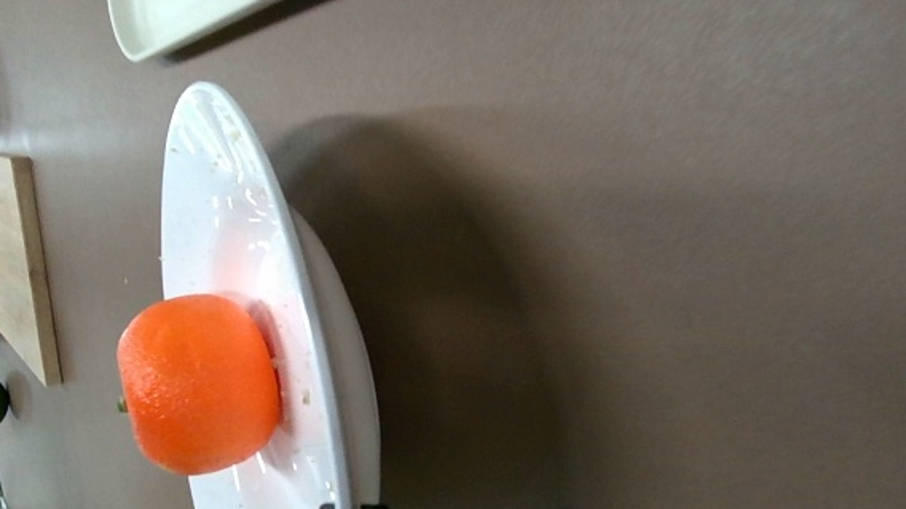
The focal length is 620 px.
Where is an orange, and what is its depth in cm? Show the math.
Pixel: (195, 359)
Endpoints: (175, 299), (222, 466)
Span in pixels = √((222 - 175)² + (466 - 299)²) = 173 px
Real span ≈ 6.6 cm
Distance = focal length · real span / span in pixels = 620 · 6.6 / 173 = 23.7 cm
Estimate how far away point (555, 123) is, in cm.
15.7
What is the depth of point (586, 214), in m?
0.155
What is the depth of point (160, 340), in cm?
22.4
